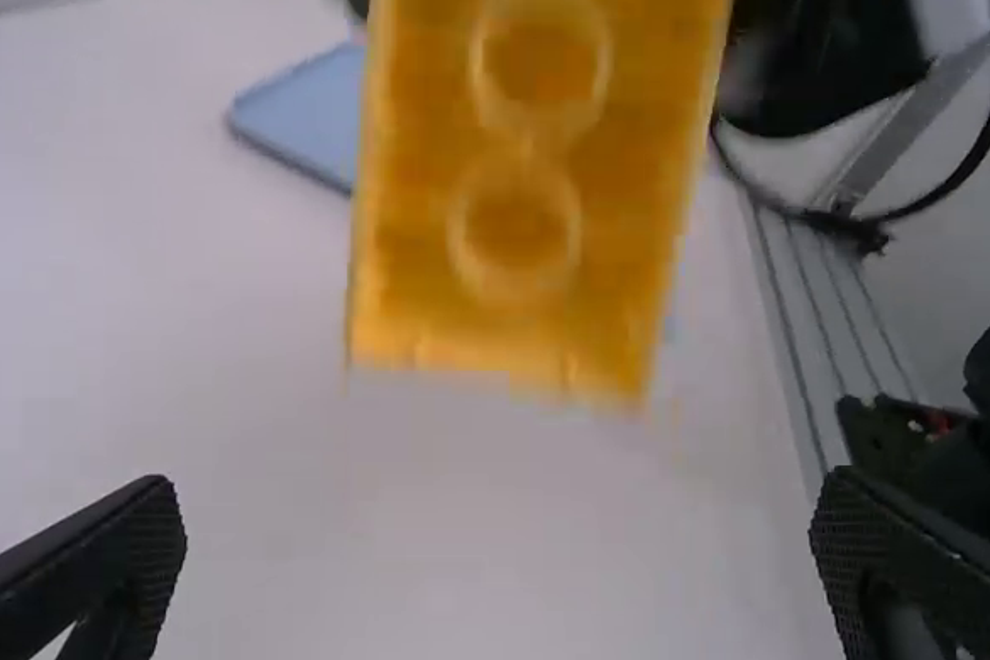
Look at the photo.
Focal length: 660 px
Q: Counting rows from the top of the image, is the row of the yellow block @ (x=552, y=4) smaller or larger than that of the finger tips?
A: Smaller
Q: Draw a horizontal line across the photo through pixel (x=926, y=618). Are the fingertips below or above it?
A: Above
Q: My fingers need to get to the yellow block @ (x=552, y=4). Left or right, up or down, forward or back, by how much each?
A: Right: 0.4 cm / up: 6.8 cm / back: 0.8 cm
